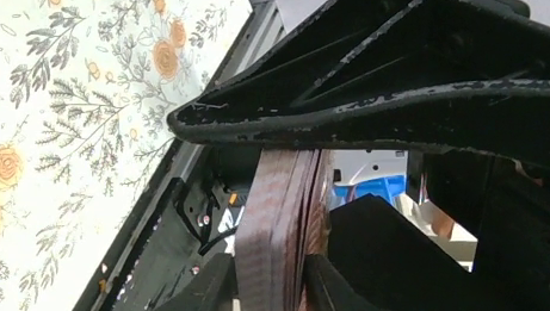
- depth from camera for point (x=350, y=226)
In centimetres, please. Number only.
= 16
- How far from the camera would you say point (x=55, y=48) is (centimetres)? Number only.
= 39
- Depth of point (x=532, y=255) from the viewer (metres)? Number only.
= 0.14
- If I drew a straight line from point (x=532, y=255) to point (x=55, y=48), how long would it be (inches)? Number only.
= 14
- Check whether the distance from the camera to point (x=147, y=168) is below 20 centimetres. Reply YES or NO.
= NO.
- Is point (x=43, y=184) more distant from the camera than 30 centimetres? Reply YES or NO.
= YES.
